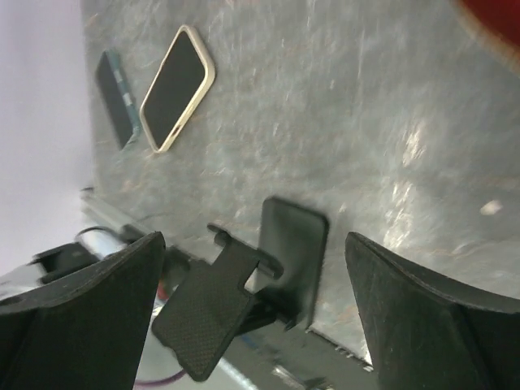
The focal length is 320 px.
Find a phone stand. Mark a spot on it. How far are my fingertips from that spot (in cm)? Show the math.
Where the fingertips would meet: pixel (254, 240), depth ≈ 14.9 cm
Phone stand: pixel (212, 309), depth ≈ 22.4 cm
Forward = object depth − fingertip depth = 22.4 − 14.9 = 7.5 cm
Right of the fingertips ≈ -3.1 cm
Down from the fingertips ≈ 6.0 cm
Distance = √(forward² + right² + down²) = √(7.5² + (-3.1)² + 6.0²) = 10.1 cm
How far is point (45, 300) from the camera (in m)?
0.075
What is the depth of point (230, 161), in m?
0.336
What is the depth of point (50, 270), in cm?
38.5
